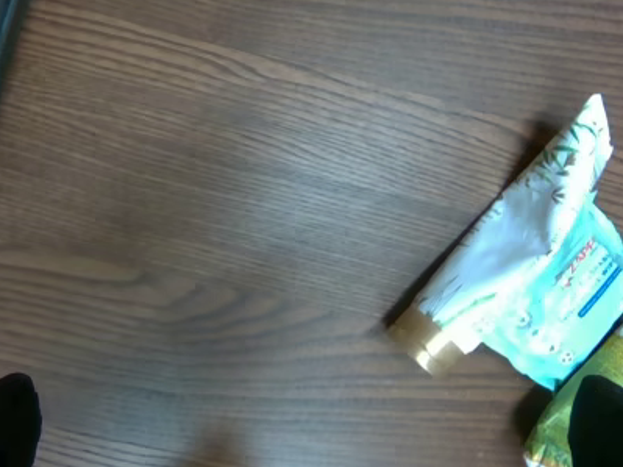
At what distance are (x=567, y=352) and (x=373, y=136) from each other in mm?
202

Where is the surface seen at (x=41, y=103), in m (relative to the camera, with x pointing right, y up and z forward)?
(-0.181, 0.087, 0.332)

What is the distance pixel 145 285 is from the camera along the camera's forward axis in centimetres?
34.7

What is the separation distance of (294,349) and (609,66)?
12.27 inches

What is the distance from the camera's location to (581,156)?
32.4 cm

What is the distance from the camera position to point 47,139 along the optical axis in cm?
33.4

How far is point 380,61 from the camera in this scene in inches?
14.04

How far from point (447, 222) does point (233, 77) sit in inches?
7.20

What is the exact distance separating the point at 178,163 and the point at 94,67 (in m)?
0.085

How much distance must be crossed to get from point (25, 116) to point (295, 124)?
182 mm

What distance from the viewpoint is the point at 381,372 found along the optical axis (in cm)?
37.1

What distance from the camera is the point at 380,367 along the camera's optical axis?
14.57 inches

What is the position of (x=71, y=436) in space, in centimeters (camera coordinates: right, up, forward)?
(-16.7, -14.1, 34.8)

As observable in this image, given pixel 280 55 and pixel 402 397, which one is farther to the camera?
pixel 402 397

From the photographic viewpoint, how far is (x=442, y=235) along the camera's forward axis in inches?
14.54

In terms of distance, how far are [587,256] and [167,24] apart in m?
0.326

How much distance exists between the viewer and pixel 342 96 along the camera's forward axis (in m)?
0.355

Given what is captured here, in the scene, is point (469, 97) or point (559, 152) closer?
point (559, 152)

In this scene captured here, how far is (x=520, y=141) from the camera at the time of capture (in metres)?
0.372

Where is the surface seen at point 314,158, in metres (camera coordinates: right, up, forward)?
(0.002, 0.053, 0.355)

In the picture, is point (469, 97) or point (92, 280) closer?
point (92, 280)
